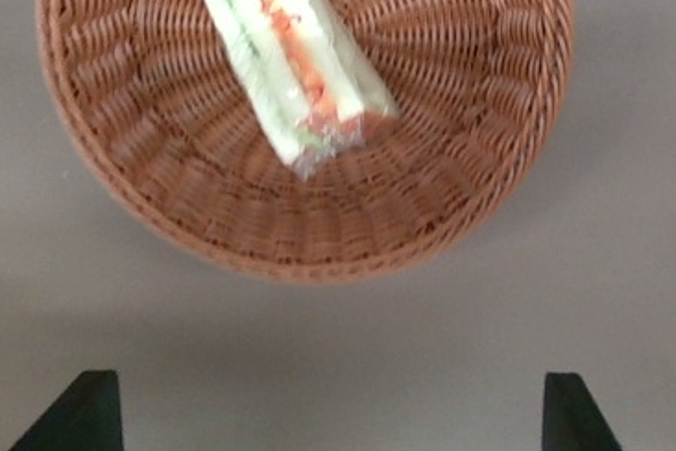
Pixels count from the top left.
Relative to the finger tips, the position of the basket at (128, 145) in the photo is higher.
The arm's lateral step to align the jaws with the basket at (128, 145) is 5.6 inches to the left.
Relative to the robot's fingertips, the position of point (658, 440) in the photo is lower.
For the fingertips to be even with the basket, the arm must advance 10.6 inches.
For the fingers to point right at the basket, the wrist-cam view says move up.
